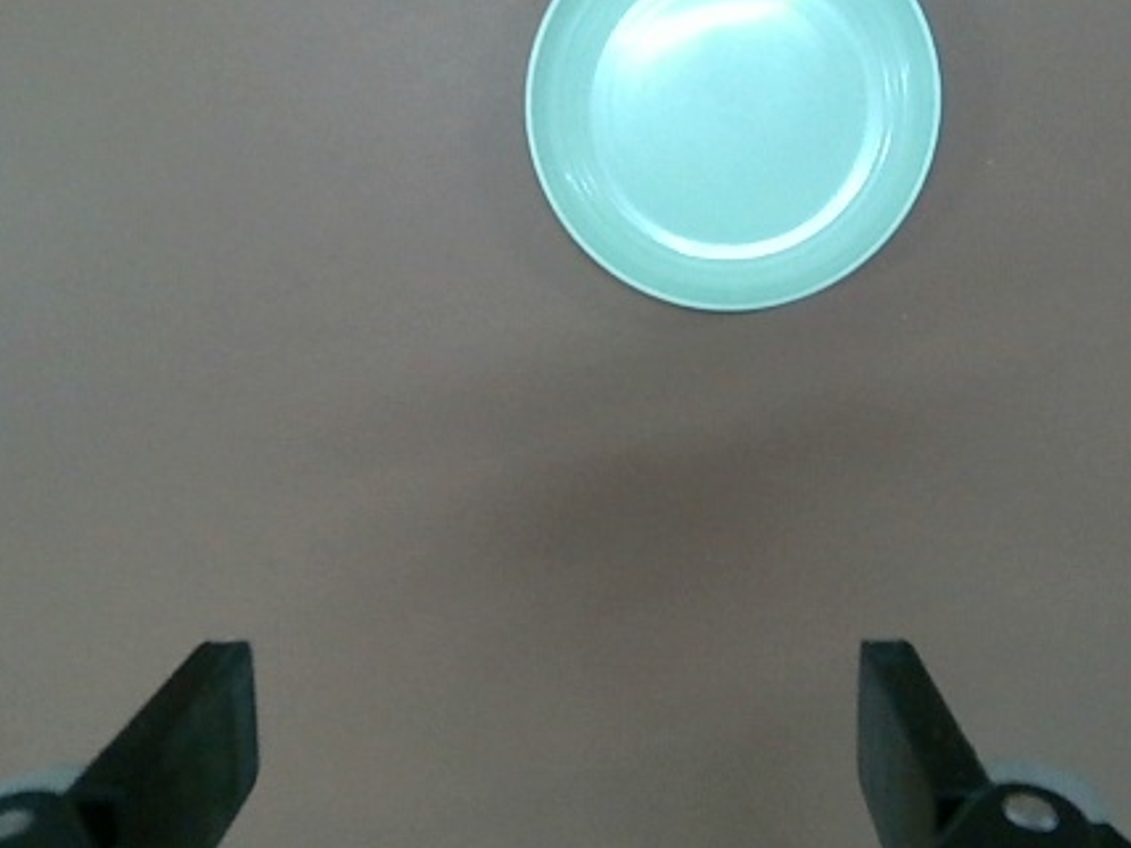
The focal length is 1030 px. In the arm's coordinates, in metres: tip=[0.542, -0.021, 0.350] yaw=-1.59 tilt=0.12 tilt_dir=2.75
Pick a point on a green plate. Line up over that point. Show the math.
Green plate: at (733, 101)
Spot straight below the gripper: (632, 264)
Offset right in the picture ≈ 0.051 m
Offset up in the picture ≈ 0.078 m
Picture right, in the arm's axes = (cos(yaw), sin(yaw)) = (cos(-1.59), sin(-1.59)) = (-0.019, -1.000)
Picture up, in the arm's axes = (-sin(yaw), cos(yaw)) = (1.000, -0.019)
Move = offset right × picture right + offset up × picture up = 0.051 × (-0.019, -1.000) + 0.078 × (1.000, -0.019) = (0.077, -0.052) m
New position = tip + move = (0.542, -0.021) + (0.077, -0.052) = (0.619, -0.073) m
Distance to move = √(0.077² + (-0.052)²) = 0.093 m
Lined up to begin with (within 0.02 m)? 0.093 ≥ 0.02, so no
